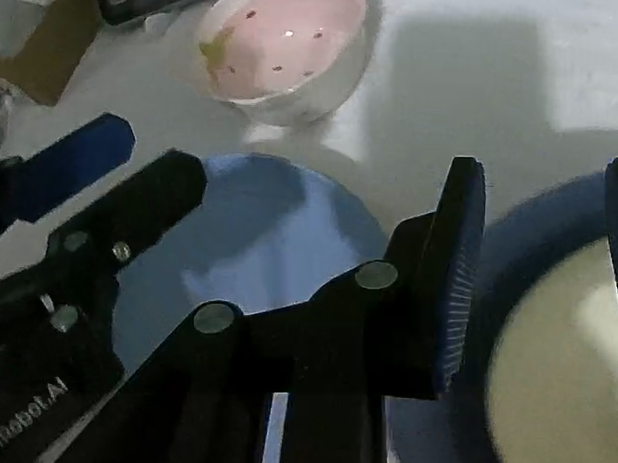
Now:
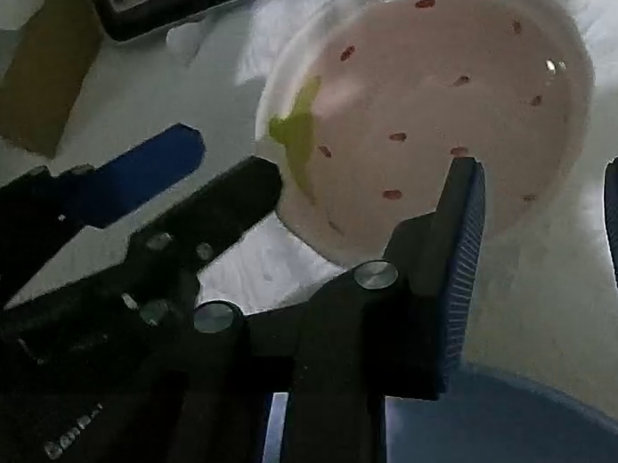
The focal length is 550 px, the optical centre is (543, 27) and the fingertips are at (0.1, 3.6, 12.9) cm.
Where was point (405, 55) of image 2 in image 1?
[284, 18]
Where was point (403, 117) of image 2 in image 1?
[281, 57]
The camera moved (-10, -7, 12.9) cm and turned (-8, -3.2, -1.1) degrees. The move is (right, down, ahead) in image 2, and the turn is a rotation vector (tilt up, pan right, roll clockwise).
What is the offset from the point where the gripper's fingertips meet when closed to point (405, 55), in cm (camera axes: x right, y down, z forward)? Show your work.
Same point in image 1: (284, 18)
Lens distortion: noticeable, but triangulation still works here
Corrected for the turn = (284, 18) rotated by (8, 3.2, 1.1) degrees = (319, -63)
Disparity in y = -63 - 55 = -118 px
Pixels from centre = -63 - 27 = -90 px
Depth = (focal length × move down - pixels from centre × move ahead) / disparity = (550 × (-7) - (-90) × 12.9) / (-118) = (-3850 - (-1161)) / (-118) = -2689 / (-118) = 22.8 cm
Right of the camera = (x - centre x) × depth / focal length = (405 - 543) × 22.8 / 550 = -5.7 cm
Down from the camera = (y - centre y) × depth / focal length = (55 - 27) × 22.8 / 550 = 1.2 cm
Offset = (right, down, depth) - fingertips = (-5.7, 1.2, 22.8) - (0.1, 3.6, 12.9) = (-5.8, -2.4, 9.9) cm
Is that point where the fingertips would close? no
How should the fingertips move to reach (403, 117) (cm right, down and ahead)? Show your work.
Same point in image 1: (281, 57)
Lens distortion: noticeable, but triangulation still works here
Corrected for the turn = (281, 57) rotated by (8, 3.2, 1.1) degrees = (317, -24)
Disparity in y = -24 - 117 = -141 px
Pixels from centre = -24 - 27 = -51 px
Depth = (focal length × move down - pixels from centre × move ahead) / disparity = (550 × (-7) - (-51) × 12.9) / (-141) = (-3850 - (-657.9)) / (-141) = -3192.1 / (-141) = 22.6 cm
Right of the camera ≈ -5.9 cm
Down from the camera ≈ 3.8 cm
Offset = (right, down, depth) - fingertips = (-5.9, 3.8, 22.6) - (0.1, 3.6, 12.9) = (-6.0, 0.2, 9.7) cm
Is that point where the fingertips would close? no
